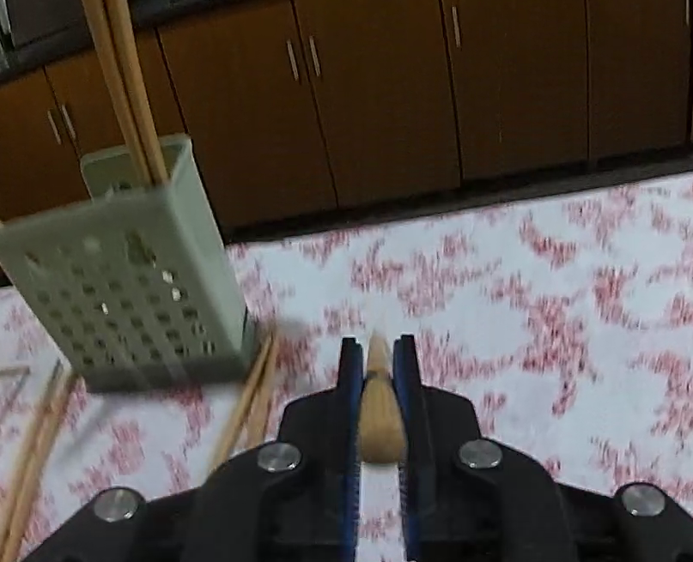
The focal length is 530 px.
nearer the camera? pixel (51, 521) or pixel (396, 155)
pixel (51, 521)

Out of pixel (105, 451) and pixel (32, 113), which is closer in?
pixel (105, 451)

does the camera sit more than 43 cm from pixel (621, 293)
no

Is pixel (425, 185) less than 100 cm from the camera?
no

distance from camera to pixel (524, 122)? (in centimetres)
roughly 143 cm

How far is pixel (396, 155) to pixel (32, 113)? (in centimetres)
roughly 113 cm

